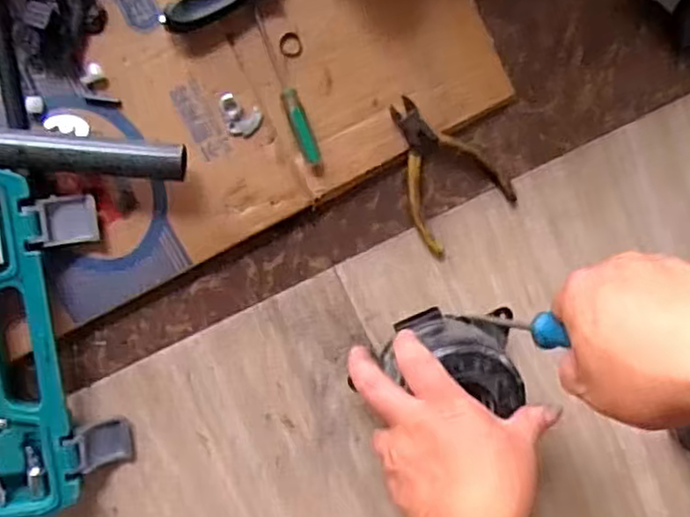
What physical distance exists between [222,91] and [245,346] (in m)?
0.191

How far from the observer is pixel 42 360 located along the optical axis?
48.3 cm

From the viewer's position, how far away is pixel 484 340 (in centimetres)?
48.5

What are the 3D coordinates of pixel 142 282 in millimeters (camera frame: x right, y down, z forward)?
(-151, 18, 519)

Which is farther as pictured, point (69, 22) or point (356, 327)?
point (356, 327)

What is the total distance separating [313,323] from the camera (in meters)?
0.539

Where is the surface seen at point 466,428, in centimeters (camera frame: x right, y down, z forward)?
(7.5, 10.6, 43.3)

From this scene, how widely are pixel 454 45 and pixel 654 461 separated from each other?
1.229 ft

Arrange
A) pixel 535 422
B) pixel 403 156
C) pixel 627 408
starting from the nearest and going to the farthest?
pixel 627 408 → pixel 535 422 → pixel 403 156

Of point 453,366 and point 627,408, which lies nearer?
point 627,408

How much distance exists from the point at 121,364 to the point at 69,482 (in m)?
0.090

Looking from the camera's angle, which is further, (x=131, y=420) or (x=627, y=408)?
(x=131, y=420)

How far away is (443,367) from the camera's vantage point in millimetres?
461

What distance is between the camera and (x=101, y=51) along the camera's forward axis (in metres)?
0.493

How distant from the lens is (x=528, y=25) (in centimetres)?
53.2

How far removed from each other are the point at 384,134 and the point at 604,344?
0.258 metres

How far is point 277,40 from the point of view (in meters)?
0.493

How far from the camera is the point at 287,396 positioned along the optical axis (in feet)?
1.786

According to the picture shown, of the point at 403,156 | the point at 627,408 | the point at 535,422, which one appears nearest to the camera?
the point at 627,408

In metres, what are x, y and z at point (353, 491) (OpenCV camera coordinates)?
(0.007, 0.185, 0.555)

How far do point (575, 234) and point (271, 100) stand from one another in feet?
0.846

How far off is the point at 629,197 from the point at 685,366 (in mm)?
307

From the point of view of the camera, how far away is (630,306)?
30.6 cm
